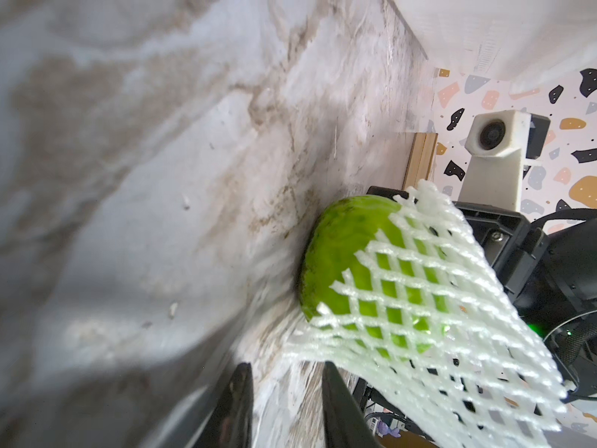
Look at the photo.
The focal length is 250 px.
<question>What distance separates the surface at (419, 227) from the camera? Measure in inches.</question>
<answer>The depth is 3.8 in.</answer>
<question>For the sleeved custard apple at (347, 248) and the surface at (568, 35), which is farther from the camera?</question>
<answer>I'd go with the surface at (568, 35).</answer>
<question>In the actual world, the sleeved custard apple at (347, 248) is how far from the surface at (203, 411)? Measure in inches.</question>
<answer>They're about 2.9 in apart.</answer>
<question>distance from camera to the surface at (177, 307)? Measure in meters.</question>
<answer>0.066 m.</answer>
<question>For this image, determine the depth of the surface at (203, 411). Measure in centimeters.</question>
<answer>Roughly 8.2 cm.</answer>
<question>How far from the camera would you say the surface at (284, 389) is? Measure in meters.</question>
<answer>Its depth is about 0.139 m.</answer>
